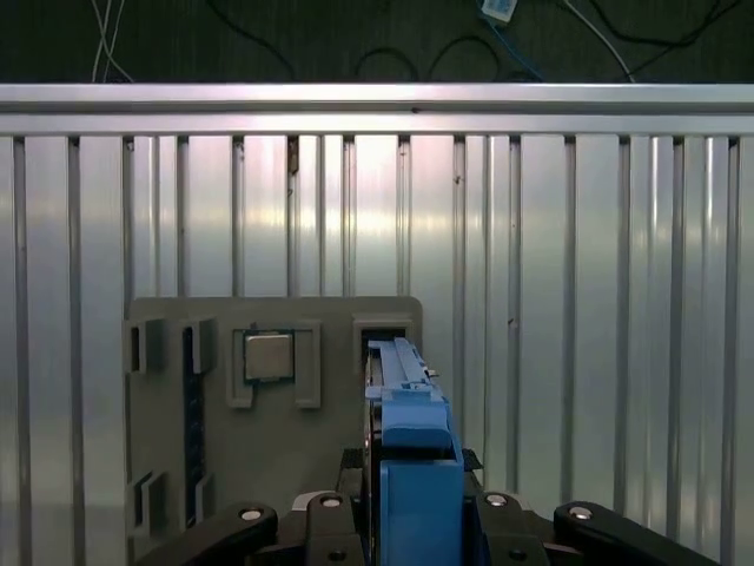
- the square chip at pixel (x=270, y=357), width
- It measures about 3.2 cm.
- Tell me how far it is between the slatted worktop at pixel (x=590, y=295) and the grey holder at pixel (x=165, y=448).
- They're about 32.5 cm apart.
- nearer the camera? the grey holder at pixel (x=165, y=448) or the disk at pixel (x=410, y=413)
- The disk is closer to the camera.
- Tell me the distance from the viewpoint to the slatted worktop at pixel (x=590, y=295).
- The slatted worktop at pixel (x=590, y=295) sits about 33.7 cm away.
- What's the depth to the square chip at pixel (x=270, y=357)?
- It's about 32.1 cm away.
